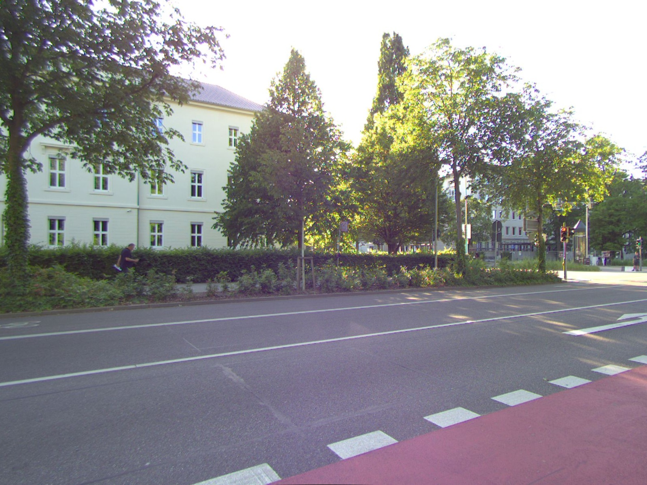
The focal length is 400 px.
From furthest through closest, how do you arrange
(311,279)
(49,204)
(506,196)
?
(49,204) → (506,196) → (311,279)

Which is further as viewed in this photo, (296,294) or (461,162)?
(461,162)

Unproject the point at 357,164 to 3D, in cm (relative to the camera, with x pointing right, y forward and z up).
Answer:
(208, 2469, 465)

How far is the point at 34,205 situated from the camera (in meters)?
27.0

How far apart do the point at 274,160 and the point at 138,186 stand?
64.7 ft

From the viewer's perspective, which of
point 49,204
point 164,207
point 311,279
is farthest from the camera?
point 164,207

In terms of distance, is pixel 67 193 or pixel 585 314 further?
pixel 67 193

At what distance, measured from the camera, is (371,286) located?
15735 mm

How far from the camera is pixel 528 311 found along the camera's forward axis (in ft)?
30.5

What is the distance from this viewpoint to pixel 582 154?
744 inches

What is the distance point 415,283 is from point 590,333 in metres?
10.0

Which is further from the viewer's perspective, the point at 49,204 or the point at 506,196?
the point at 49,204

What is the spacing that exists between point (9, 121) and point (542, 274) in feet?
76.9

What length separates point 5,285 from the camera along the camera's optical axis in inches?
402

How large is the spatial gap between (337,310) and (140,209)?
2583 cm

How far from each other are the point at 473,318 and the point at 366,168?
57.8 ft

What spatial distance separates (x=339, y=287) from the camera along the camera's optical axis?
15258 mm

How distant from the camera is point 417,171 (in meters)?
22.1

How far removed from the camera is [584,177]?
70.0 ft

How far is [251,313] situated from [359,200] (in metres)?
14.9

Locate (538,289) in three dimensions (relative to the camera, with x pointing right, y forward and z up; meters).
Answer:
(8.30, 15.31, -1.73)

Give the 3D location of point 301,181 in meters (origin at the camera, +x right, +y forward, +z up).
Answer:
(-0.76, 14.13, 2.07)

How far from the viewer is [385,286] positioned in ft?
51.8
